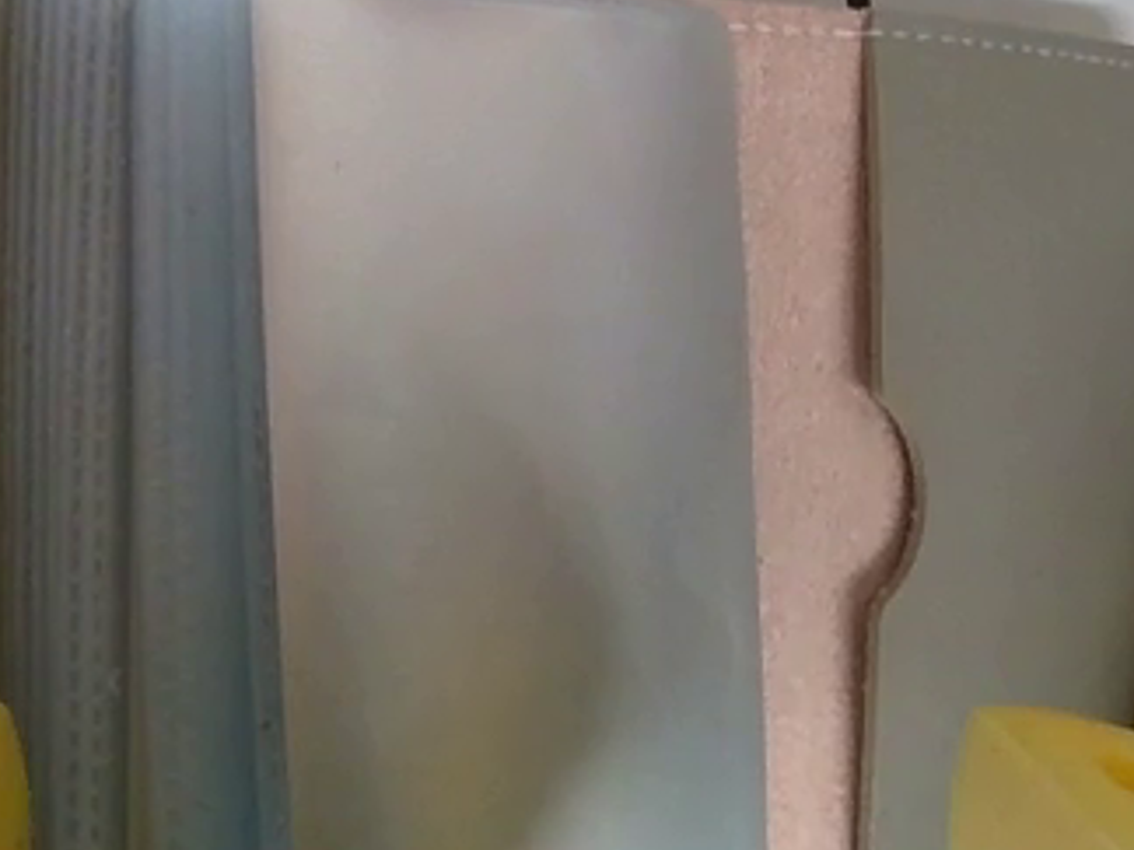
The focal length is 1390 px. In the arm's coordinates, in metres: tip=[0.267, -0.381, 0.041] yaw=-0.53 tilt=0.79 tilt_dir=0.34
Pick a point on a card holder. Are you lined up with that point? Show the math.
Card holder: pixel (1037, 470)
Where the gripper would land if it went straight down: (436, 750)
Error right in the image ≈ 0.089 m
Error up in the image ≈ 0.018 m
Image right, in the arm's axes = (cos(yaw), sin(yaw)) = (cos(-0.53), sin(-0.53)) = (0.863, -0.506)
Image up, in the arm's axes = (-sin(yaw), cos(yaw)) = (0.506, 0.863)
Move = error right * image right + error up * image up = 0.089 * (0.863, -0.506) + 0.018 * (0.506, 0.863) = (0.086, -0.029) m
New position = tip + move = (0.267, -0.381) + (0.086, -0.029) = (0.353, -0.410) m
Length of the move = sqrt(0.086^2 + (-0.029)^2) = 0.091 m
Lined up (within 0.02 m)? 0.091 >= 0.02, so no
